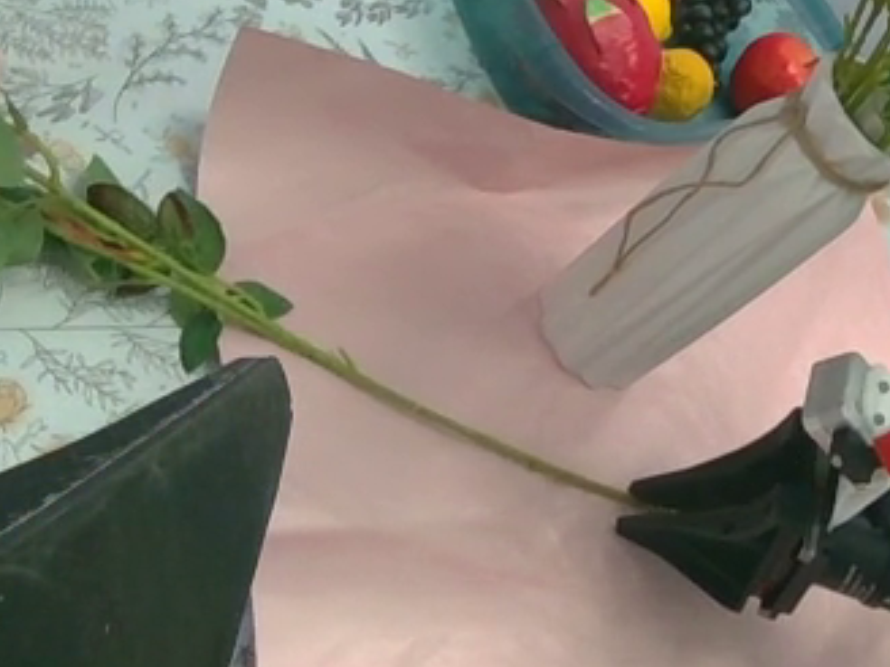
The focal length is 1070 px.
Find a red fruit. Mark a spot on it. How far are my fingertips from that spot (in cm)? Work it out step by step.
Where the fingertips would meet: pixel (595, 382), depth ≈ 14.9 cm
Red fruit: pixel (780, 61), depth ≈ 85.6 cm
Ahead = object depth - fingertip depth = 85.6 - 14.9 = 70.7 cm
Right of the fingertips ≈ 14.2 cm
Down from the fingertips ≈ -17.3 cm
Distance = sqrt(ahead^2 + right^2 + down^2) = sqrt(70.7^2 + 14.2^2 + (-17.3)^2) = 74.2 cm
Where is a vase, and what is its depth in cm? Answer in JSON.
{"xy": [780, 183], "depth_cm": 51.2}
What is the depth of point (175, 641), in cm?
11.2
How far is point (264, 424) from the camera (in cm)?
13.9
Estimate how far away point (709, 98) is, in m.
0.801
